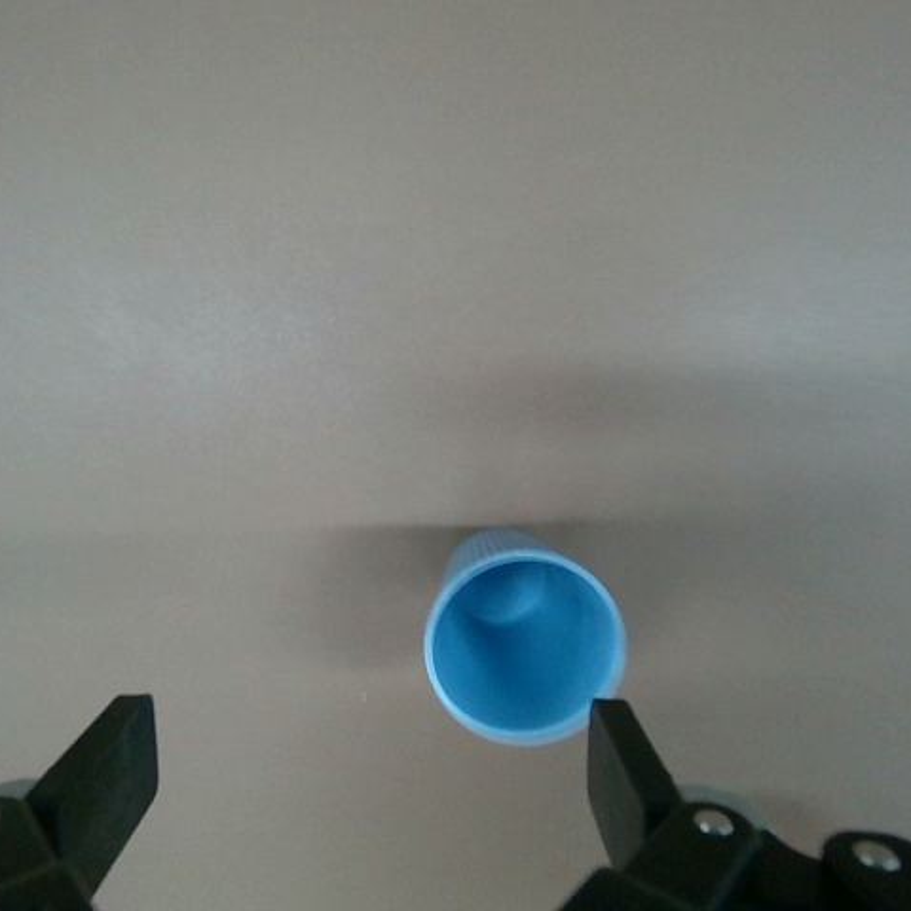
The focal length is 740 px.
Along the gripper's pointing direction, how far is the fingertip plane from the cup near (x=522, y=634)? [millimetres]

211

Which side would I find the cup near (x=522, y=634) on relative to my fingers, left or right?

right

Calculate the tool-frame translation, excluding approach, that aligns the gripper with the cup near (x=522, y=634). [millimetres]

64 to the right, 44 down

